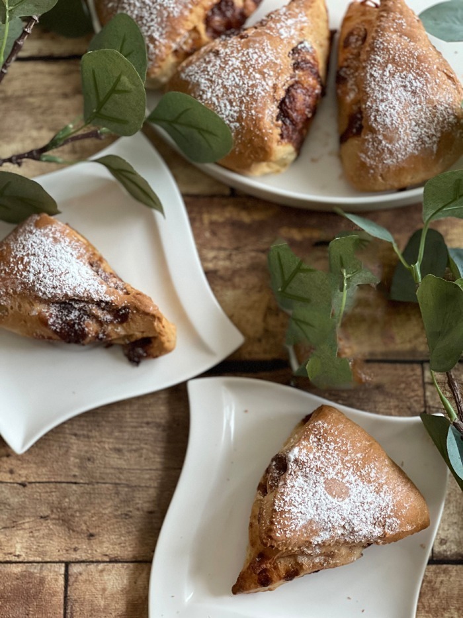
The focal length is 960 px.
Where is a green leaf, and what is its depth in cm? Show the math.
Location: (112, 92)
Edge pixels: (96, 50), (129, 134)
Size in pixels = √((129 - 96)² + (134 - 50)²) = 90 px
Real size ≈ 5.7 cm
Depth = focal length · real size / size in pixels = 960 · 5.7 / 90 = 60.8 cm
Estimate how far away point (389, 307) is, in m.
0.696
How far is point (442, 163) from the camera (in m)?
0.664
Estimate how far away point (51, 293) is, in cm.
63.9
